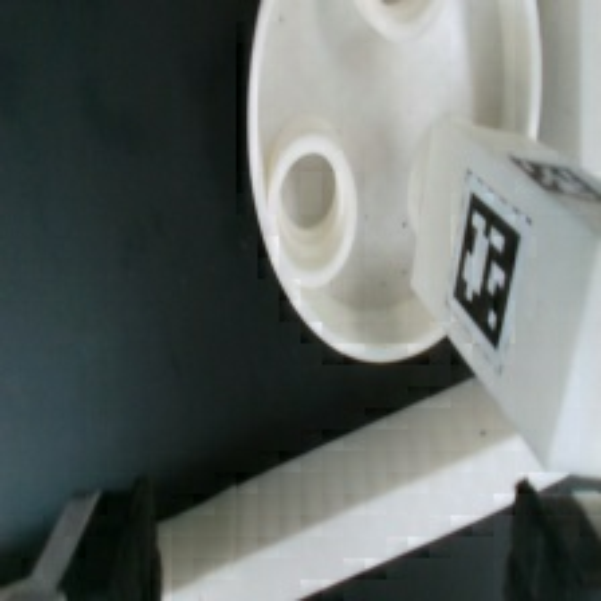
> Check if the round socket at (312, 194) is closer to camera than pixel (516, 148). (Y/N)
N
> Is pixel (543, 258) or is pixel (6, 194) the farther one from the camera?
pixel (6, 194)
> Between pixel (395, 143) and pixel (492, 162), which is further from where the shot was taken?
pixel (395, 143)
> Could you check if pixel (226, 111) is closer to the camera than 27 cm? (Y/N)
Y
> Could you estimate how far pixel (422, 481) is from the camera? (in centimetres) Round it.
around 18 cm
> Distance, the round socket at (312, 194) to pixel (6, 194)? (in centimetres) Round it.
around 12 cm
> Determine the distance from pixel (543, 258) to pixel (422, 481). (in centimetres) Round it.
around 9 cm
